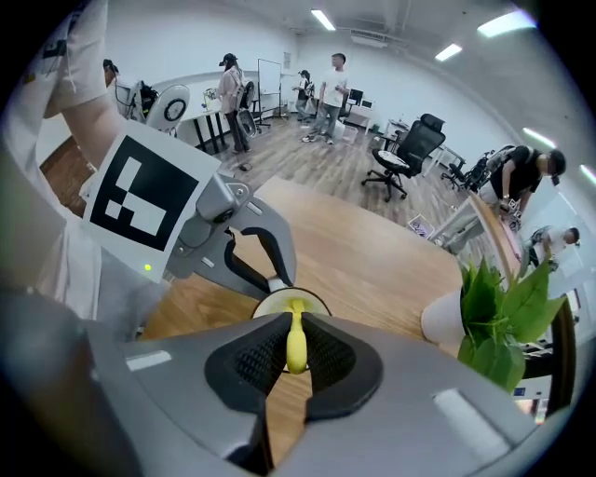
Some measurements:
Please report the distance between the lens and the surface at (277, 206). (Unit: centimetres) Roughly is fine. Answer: 34 cm.
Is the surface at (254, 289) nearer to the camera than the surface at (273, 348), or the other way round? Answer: The surface at (273, 348).
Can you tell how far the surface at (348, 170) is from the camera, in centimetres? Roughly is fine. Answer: 211 cm.
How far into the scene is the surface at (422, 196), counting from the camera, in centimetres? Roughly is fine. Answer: 192 cm.
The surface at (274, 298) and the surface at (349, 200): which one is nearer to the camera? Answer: The surface at (274, 298).
